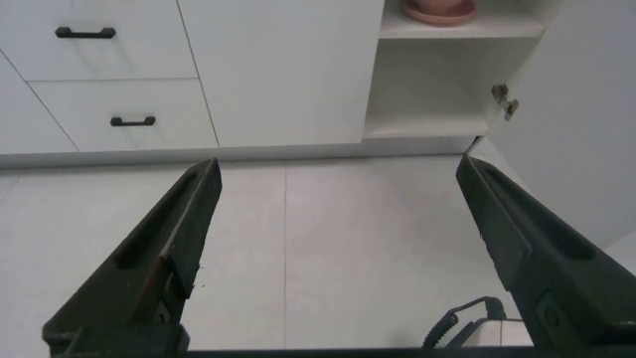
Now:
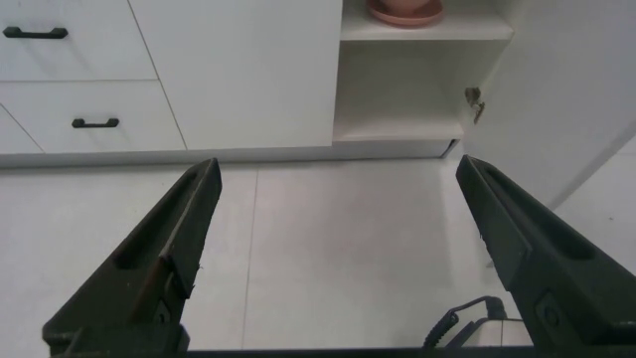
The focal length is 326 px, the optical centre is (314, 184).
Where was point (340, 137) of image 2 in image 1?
[369, 134]
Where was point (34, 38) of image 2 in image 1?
[83, 38]
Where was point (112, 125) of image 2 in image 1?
[149, 124]
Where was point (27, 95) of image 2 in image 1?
[69, 95]
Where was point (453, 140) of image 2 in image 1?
[477, 137]
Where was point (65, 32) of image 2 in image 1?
[113, 32]
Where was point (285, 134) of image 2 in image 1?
[317, 132]
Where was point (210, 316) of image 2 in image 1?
[250, 310]
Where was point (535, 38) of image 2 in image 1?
[568, 35]
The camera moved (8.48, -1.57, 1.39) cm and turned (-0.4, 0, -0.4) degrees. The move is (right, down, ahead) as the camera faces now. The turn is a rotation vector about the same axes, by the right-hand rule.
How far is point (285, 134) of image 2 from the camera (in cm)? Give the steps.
In image 1: (317, 132)
Lens distortion: small
Without the rotation = (317, 132) rotated by (0.4, 0, 0.4) degrees = (317, 130)
Parallax in x = 317 - 285 = 32 px
Pixels from centre = 317 - 314 = 3 px
Depth = (focal length * move right - pixels from centre * move ahead) / parallax = (326 * 8.48 - 3 * 1.39) / 32 = (2764.48 - 4.17) / 32 = 2760.31 / 32 = 86.3 cm
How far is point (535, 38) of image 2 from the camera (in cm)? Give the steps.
In image 1: (568, 35)
Lens distortion: too large to triangulate
Estimated depth ~ 64.3 cm
